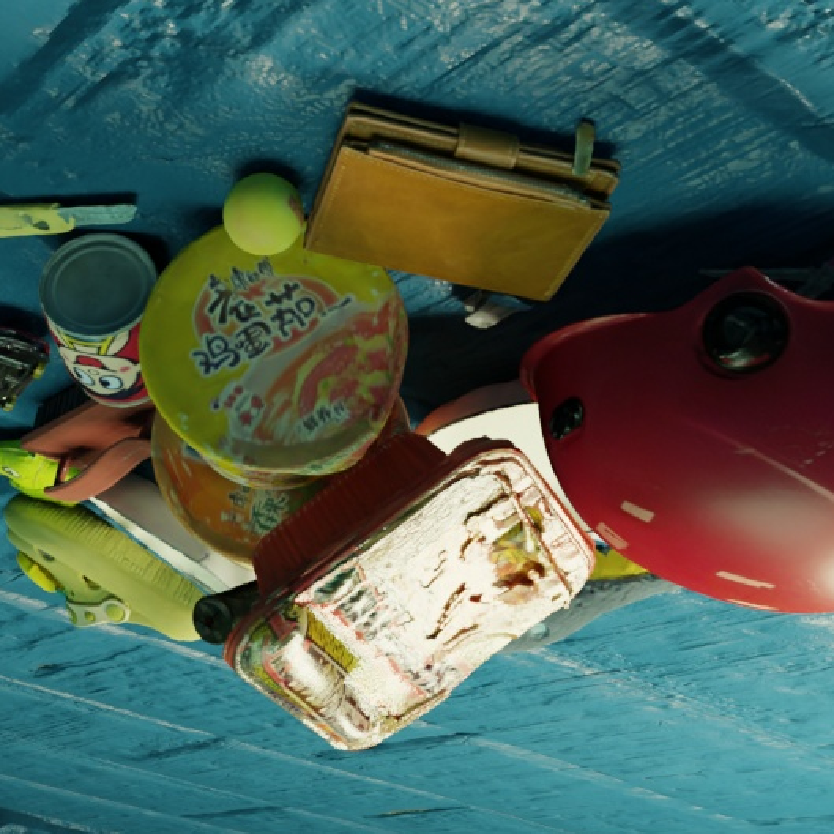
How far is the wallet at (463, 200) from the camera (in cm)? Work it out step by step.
Edge pixels: (328, 161), (605, 220)
Real span ~ 13.5 cm
Span in pixels = sqrt((605 - 328)**2 + (220 - 161)**2) = 283 px
Focal length ~ 1450 px
Distance from the camera = focal length * real span / span in pixels = 1450 * 13.5 / 283 = 69.2 cm
